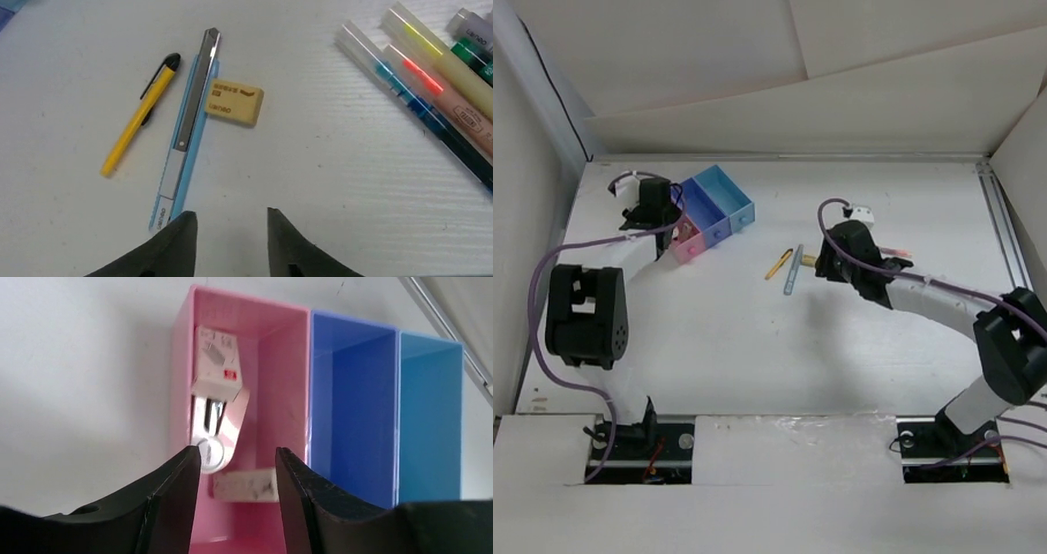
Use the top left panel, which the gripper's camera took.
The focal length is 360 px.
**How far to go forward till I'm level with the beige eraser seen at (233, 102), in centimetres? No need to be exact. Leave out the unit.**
9

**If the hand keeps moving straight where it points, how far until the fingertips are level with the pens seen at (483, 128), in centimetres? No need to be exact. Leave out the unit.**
5

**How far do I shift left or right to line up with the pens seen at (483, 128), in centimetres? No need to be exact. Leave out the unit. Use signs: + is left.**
-13

